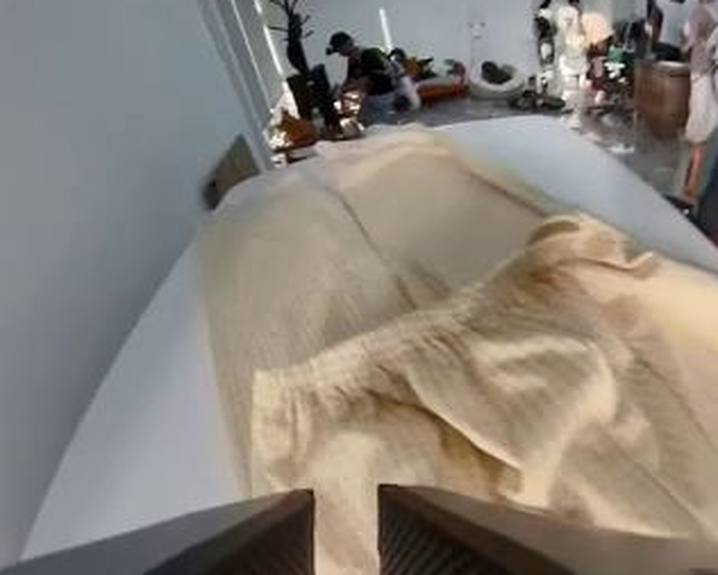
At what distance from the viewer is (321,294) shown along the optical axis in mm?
301

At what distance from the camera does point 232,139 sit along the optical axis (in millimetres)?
1204

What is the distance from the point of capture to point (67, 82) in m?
0.400

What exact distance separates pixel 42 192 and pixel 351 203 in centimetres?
39.7

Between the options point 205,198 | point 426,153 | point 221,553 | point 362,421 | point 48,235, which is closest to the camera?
point 221,553

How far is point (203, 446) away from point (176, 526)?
0.170m

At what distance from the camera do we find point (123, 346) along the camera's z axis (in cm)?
33.5

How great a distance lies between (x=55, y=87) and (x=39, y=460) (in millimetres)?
519

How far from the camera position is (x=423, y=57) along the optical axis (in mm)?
4432

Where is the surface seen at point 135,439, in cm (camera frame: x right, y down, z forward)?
(-18.4, 12.3, 23.1)

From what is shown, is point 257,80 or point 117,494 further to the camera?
point 257,80

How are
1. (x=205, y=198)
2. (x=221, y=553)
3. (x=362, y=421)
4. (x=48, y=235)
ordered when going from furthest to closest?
(x=205, y=198) > (x=48, y=235) > (x=362, y=421) > (x=221, y=553)

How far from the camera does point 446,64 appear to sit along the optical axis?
4429mm

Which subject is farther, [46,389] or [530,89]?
[530,89]

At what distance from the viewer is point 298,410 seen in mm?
207

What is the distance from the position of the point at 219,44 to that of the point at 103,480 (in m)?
1.729

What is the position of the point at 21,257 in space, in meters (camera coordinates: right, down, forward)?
(-0.370, -0.044, 0.282)

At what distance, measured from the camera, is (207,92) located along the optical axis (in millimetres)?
1058

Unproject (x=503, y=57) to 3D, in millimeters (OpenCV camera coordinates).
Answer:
(2034, -3244, 4274)

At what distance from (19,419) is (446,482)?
384mm

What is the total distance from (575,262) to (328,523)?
22.7 cm

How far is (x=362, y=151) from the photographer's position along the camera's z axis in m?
0.534

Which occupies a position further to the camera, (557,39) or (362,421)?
(557,39)
